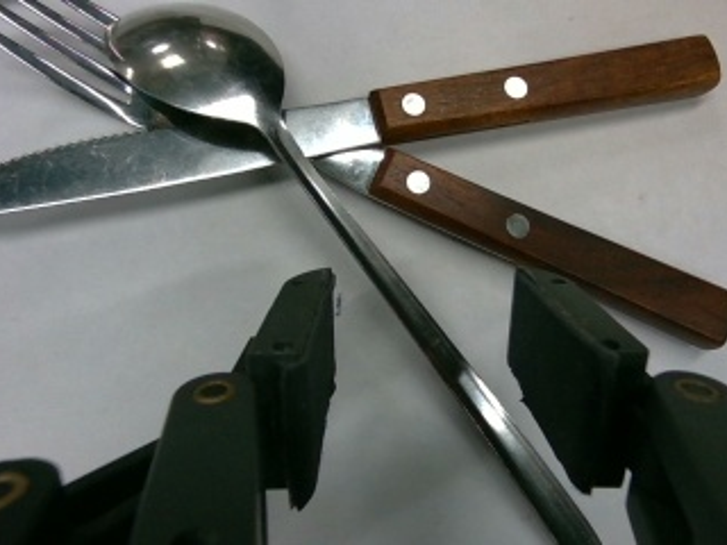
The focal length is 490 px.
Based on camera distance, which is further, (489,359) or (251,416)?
(489,359)

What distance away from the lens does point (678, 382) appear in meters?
0.065

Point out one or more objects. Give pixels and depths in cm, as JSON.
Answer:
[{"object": "steel spoon", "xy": [189, 55], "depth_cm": 11.7}, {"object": "fork", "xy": [94, 98], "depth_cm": 12.5}]

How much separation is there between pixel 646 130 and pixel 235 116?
11.2 centimetres

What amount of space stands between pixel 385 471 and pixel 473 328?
0.135 ft

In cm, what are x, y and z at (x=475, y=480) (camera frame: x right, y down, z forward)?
(2.7, 5.1, 11.9)

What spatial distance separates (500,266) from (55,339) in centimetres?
11.0

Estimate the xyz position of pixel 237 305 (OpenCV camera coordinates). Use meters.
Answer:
(-0.031, 0.008, 0.121)

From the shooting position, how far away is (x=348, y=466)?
0.117 metres

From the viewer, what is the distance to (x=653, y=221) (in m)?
0.132

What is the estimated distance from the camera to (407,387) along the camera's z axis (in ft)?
0.397

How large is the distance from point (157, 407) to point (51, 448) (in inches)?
0.96

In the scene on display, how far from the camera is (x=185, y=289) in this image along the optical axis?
0.121 m

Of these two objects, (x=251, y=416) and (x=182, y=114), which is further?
(x=182, y=114)

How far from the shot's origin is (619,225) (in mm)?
131

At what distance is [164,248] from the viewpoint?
12.2cm

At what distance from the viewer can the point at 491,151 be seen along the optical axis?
0.132m
